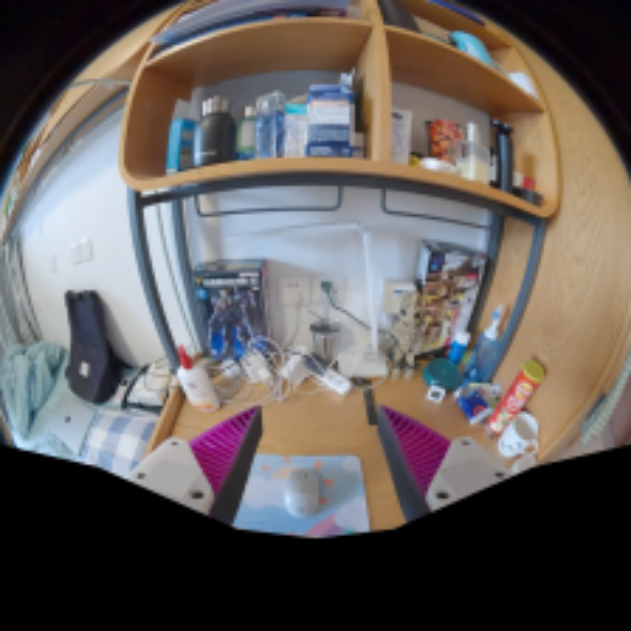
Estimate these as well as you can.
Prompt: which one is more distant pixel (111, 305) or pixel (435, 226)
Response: pixel (111, 305)

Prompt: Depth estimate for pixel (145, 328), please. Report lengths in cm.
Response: 77 cm

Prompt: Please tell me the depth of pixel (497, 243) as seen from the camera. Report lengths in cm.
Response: 56 cm

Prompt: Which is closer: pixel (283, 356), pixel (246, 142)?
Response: pixel (246, 142)

